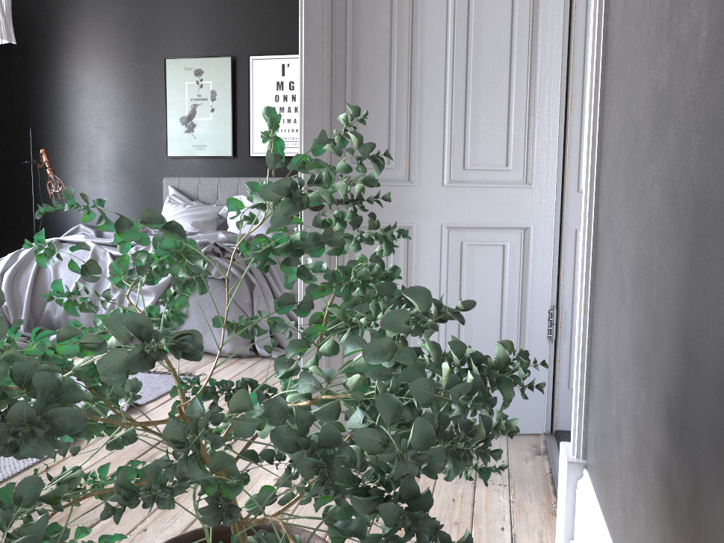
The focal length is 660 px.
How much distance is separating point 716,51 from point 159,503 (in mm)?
880

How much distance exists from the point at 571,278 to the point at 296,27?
5.20 metres

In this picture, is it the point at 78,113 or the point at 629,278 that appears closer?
the point at 629,278

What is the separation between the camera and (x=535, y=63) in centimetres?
271

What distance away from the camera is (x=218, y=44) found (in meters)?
7.22

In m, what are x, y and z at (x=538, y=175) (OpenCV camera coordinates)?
(0.73, -0.40, 2.75)

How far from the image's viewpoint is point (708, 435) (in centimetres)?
74

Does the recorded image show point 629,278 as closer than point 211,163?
Yes

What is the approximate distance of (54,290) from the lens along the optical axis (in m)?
1.19

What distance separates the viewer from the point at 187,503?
2.15m

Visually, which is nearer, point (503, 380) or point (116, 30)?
point (503, 380)

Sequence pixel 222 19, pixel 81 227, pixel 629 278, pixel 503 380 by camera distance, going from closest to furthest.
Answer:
1. pixel 503 380
2. pixel 629 278
3. pixel 81 227
4. pixel 222 19

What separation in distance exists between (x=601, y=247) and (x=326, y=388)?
103cm

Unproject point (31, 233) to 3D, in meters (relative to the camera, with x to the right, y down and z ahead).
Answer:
(-3.92, -0.45, 7.87)

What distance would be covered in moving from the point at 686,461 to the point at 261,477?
179 centimetres

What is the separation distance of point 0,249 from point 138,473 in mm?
8038

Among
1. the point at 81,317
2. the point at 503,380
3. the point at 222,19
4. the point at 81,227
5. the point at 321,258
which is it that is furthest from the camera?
the point at 222,19

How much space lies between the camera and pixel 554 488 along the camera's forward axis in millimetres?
2303

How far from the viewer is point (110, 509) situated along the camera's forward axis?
2.09 ft

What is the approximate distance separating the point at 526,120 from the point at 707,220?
6.78ft

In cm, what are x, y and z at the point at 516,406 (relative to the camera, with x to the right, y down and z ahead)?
(66, 58, 283)

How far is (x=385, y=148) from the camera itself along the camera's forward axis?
8.92 ft

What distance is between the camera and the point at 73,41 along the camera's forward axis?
24.8 ft
